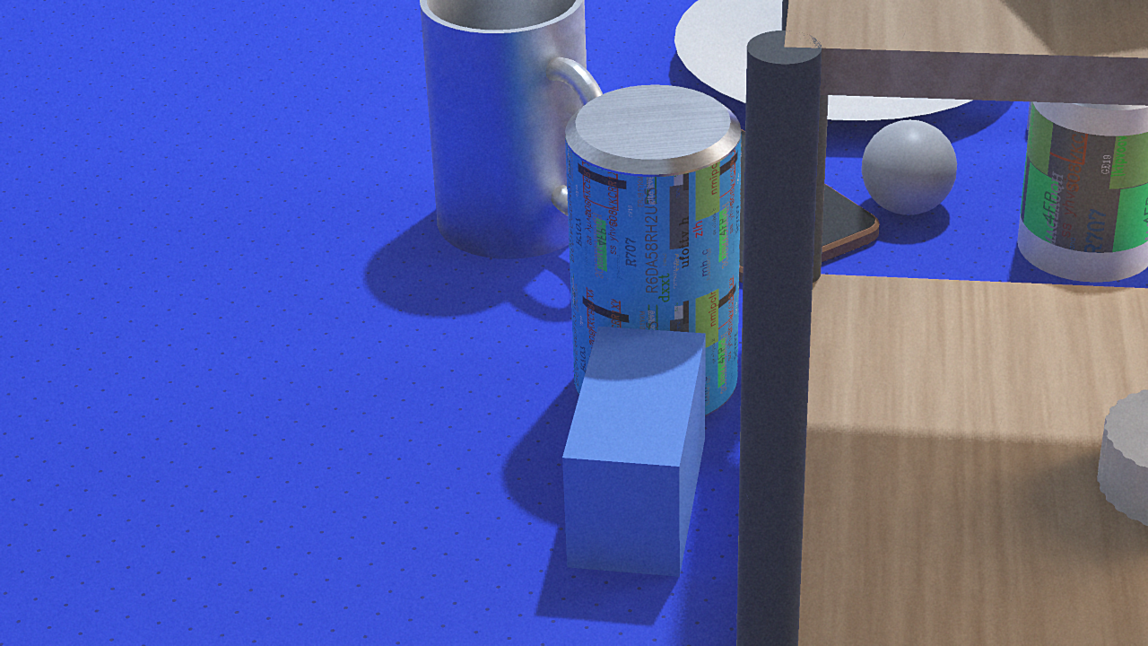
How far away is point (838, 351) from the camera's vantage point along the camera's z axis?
2.762ft

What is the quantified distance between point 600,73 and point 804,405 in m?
0.501

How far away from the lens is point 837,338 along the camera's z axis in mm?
849

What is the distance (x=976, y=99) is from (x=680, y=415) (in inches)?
9.09

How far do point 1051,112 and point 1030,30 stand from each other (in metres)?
0.333

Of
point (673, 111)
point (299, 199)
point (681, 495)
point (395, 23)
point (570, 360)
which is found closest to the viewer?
point (681, 495)

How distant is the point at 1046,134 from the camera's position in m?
0.880

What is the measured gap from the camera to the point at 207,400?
0.850 metres

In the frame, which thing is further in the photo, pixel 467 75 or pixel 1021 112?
pixel 1021 112

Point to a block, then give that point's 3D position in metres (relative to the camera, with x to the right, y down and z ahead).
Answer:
[635,451], at (0.022, 0.045, 0.731)

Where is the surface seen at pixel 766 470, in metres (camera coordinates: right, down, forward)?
(0.056, 0.043, 0.612)

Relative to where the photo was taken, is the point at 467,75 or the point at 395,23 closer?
the point at 467,75

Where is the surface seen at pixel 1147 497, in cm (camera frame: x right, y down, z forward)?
(20.3, 6.2, 74.0)

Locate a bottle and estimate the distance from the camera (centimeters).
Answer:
[1086, 191], 87.9 centimeters

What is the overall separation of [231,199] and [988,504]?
0.404 m

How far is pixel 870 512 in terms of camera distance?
75.7 cm

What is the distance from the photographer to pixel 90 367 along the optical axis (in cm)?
87.3

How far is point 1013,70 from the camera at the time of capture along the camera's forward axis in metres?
0.541

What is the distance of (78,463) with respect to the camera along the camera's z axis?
2.685ft
